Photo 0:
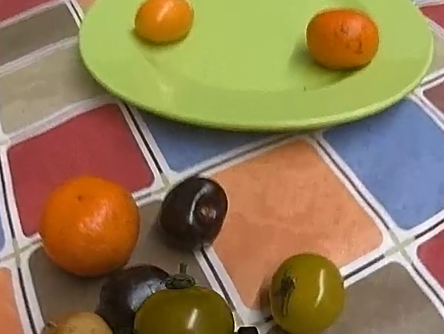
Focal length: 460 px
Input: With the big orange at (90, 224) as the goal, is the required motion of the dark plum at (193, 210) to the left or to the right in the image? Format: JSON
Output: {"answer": "left"}
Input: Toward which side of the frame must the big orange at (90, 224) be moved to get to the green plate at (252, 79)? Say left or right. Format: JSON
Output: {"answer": "right"}
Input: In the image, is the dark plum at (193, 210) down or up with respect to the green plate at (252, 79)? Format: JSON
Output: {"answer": "down"}
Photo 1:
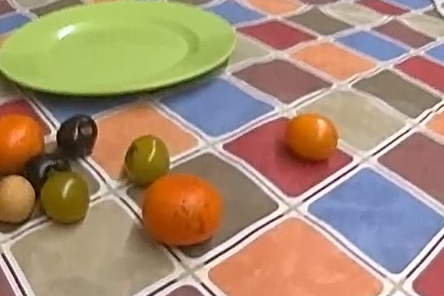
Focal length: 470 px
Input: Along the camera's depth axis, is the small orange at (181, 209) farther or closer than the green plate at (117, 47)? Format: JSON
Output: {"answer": "closer"}
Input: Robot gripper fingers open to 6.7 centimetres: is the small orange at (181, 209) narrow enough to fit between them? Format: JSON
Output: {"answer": true}
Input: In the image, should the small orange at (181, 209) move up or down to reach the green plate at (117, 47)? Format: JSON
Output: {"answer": "up"}
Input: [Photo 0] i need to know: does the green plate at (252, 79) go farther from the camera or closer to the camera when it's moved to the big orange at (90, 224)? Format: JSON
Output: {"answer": "closer"}
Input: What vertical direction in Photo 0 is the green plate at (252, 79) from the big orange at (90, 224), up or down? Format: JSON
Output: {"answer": "up"}
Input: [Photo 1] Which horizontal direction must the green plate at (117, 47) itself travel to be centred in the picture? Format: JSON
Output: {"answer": "right"}
